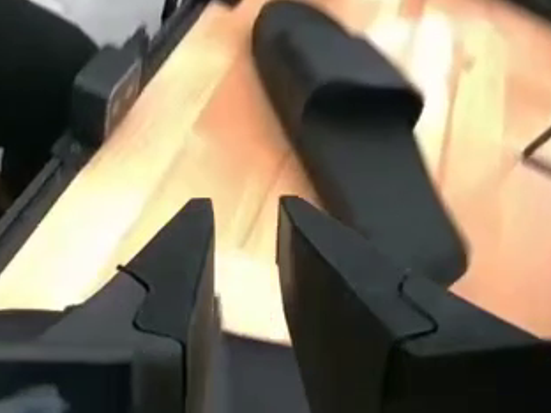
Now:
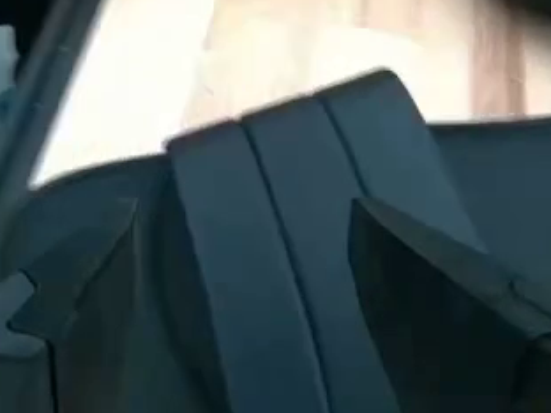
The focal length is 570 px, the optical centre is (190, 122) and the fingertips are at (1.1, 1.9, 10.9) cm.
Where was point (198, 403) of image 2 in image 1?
out of view
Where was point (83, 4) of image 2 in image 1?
[50, 183]
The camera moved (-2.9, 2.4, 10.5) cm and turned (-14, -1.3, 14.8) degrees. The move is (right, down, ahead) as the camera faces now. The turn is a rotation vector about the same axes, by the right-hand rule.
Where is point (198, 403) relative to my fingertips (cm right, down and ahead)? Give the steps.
In image 1: out of view, so can't triangulate
Depth ≈ 17.0 cm
Right of the camera = (x − centre x) × depth / focal length = (198 − 190) × 17.0 / 570 = 0.2 cm
Down from the camera = (y − centre y) × depth / focal length = (403 − 122) × 17.0 / 570 = 8.4 cm
Offset = (right, down, depth) − fingertips = (0.2, 8.4, 17.0) − (1.1, 1.9, 10.9) = (-0.9, 6.5, 6.1) cm
Is that point where the fingertips would close? no
